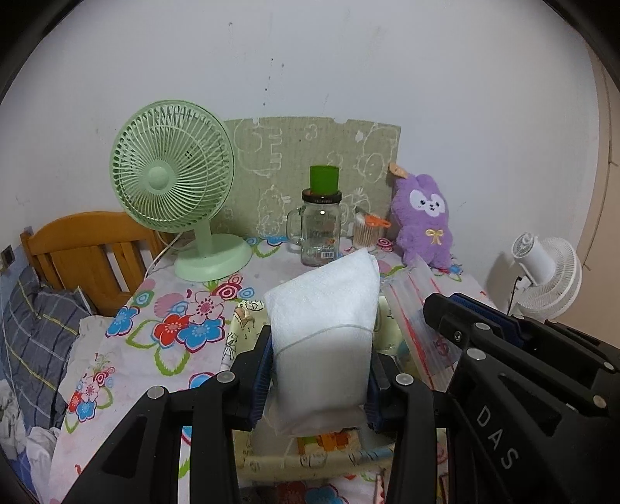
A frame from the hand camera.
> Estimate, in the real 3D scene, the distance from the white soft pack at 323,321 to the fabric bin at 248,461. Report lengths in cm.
10.1 centimetres
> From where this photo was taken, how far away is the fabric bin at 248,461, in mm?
103 millimetres
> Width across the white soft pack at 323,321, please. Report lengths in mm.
41 millimetres
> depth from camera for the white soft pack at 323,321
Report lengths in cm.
9.3 centimetres
